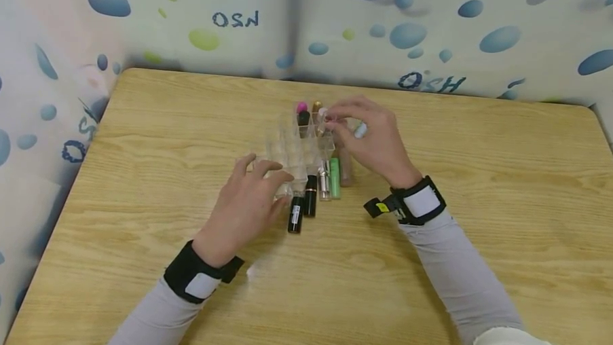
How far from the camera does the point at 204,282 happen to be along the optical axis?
382 millimetres

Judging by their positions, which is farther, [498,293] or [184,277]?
[498,293]

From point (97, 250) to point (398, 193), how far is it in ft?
1.545

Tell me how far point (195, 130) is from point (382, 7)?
1.320 ft

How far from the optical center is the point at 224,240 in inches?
15.33

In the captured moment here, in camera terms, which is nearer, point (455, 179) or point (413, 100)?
point (455, 179)

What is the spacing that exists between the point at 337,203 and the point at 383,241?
10.0 centimetres

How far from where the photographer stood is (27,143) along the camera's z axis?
437mm

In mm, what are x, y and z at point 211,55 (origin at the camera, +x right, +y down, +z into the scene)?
(-187, -256, 606)

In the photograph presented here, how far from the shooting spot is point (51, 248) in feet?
1.633

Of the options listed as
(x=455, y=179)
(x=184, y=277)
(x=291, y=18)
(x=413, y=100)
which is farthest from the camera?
(x=413, y=100)

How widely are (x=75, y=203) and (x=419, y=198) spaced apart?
21.44 inches

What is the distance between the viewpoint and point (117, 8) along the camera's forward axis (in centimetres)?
50.5

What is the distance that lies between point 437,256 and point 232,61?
0.519 m

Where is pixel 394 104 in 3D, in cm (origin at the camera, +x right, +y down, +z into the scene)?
(18.3, -15.7, 67.2)

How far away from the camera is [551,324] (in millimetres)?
534

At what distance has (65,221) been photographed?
0.513 meters

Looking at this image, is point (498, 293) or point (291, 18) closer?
point (498, 293)

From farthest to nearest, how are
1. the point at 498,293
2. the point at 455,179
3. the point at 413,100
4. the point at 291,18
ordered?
the point at 413,100 > the point at 455,179 > the point at 291,18 > the point at 498,293

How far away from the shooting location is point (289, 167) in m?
0.570

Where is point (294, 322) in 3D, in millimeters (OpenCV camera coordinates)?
(-19, 244, 499)

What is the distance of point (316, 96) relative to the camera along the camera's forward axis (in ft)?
2.099

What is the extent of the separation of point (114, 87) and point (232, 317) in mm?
525
